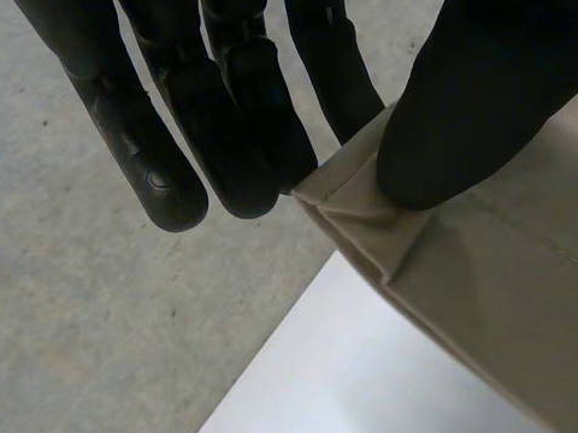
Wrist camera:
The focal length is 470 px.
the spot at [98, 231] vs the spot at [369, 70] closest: The spot at [98, 231]
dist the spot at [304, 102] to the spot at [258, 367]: 29.6 centimetres
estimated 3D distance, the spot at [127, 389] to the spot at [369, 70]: 44.7 centimetres
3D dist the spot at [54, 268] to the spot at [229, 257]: 17.4 centimetres
